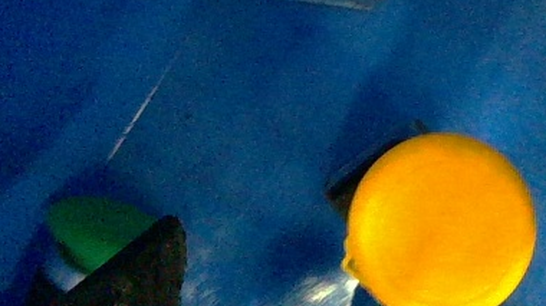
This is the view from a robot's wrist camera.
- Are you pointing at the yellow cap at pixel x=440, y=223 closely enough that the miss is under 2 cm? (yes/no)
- Yes
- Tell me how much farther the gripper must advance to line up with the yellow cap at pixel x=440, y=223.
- Roughly 0.8 cm
